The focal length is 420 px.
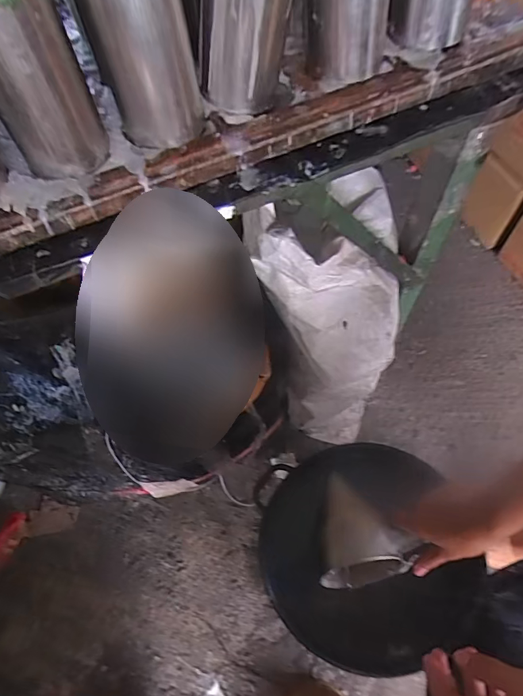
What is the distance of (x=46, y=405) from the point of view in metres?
0.72

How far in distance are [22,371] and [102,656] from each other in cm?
62.9

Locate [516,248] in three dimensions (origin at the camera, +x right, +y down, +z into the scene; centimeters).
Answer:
(72.7, -26.4, 124.3)

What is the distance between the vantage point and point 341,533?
0.56m

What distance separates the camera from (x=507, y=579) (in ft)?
2.17

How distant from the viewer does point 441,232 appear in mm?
649

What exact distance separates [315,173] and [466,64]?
0.19m

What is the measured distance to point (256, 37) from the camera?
0.39 metres

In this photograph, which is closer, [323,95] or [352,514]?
[323,95]

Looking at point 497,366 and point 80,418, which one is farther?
point 497,366

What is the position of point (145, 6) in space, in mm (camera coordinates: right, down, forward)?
(-83, -236, 339)

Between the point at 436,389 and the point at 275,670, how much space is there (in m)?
0.78

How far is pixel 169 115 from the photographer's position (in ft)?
1.27

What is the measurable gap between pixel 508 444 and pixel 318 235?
75.8cm

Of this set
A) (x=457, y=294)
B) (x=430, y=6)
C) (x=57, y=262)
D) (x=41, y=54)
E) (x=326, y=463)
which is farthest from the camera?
(x=457, y=294)

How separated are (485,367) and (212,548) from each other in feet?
2.80

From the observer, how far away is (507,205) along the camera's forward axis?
123.2 cm

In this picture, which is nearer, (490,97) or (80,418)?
(490,97)

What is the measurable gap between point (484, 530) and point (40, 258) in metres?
0.56

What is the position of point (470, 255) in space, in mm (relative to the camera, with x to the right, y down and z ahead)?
(629, -261, 1312)

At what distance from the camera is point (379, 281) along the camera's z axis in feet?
2.07

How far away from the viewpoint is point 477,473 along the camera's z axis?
94.3 centimetres

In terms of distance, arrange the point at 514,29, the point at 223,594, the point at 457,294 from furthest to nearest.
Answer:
1. the point at 457,294
2. the point at 223,594
3. the point at 514,29
